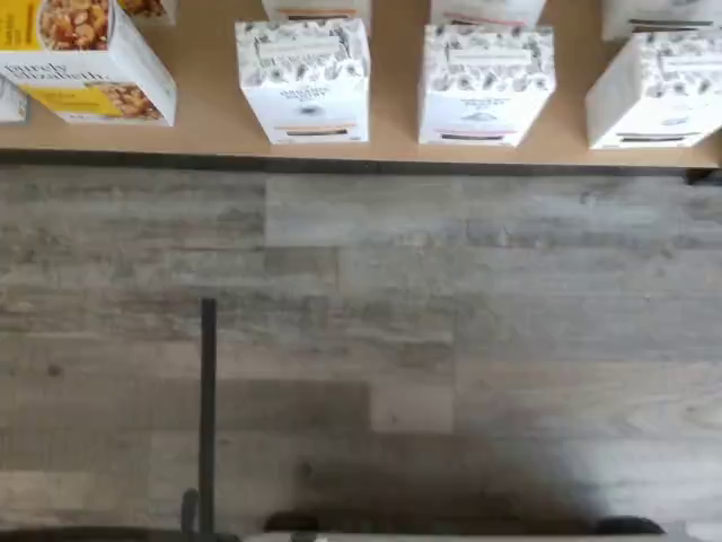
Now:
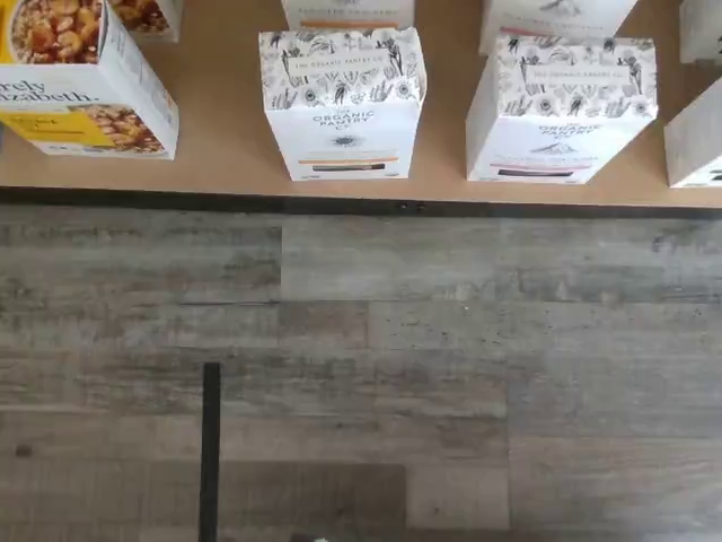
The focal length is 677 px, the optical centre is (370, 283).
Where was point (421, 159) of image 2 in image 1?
[382, 125]
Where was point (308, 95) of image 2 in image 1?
[275, 74]
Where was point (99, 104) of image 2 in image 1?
[110, 82]
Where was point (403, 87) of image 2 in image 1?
[350, 67]
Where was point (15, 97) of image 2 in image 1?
[42, 76]
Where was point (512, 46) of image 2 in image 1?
[439, 34]
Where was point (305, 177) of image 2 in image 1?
[281, 141]
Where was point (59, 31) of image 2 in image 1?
[76, 23]
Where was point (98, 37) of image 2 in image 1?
[108, 28]
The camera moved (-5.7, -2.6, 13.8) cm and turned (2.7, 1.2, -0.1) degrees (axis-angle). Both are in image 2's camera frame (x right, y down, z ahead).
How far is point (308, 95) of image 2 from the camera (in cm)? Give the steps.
Match in image 1: (275, 74)
Lens distortion: small
Corrected for the turn = (275, 74) rotated by (-2.7, -1.2, 0.1) degrees = (262, 108)
Parallax in x = 262 - 308 = -46 px
Pixels from centre = 262 - 370 = -108 px
Depth = (focal length · move right - pixels from centre · move ahead) / parallax = (677 · (-5.7) - (-108) · 13.8) / (-46) = (-3858.9 - (-1490.4)) / (-46) = -2368.5 / (-46) = 51.5 cm
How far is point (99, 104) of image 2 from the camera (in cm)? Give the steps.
Match in image 1: (110, 82)
Lens distortion: small
Corrected for the turn = (110, 82) rotated by (-2.7, -1.2, 0.1) degrees = (97, 114)
Parallax in y = 114 - 104 = 10 px
Pixels from centre = 114 - 283 = -169 px
Depth = (focal length · move down - pixels from centre · move ahead) / parallax = (677 · (-2.6) - (-169) · 13.8) / 10 = (-1760.2 - (-2332.2)) / 10 = 572 / 10 = 57.2 cm
